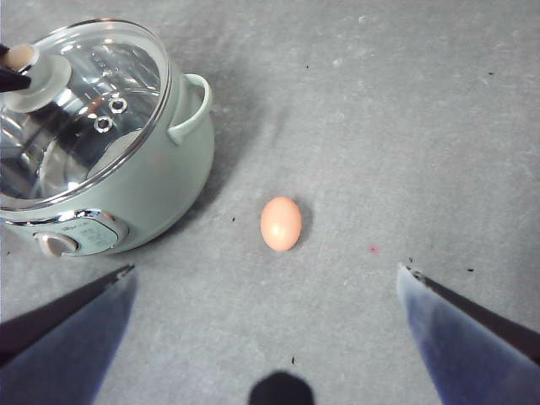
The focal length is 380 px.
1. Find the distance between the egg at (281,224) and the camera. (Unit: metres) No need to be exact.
0.38m, roughly.
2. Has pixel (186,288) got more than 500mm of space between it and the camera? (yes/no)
no
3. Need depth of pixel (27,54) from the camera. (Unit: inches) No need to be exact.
Depth: 13in.
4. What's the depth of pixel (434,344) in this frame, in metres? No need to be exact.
The camera is 0.11m from pixel (434,344).
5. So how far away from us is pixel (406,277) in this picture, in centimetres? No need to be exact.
Pixel (406,277) sits about 13cm away.
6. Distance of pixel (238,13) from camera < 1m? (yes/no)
yes
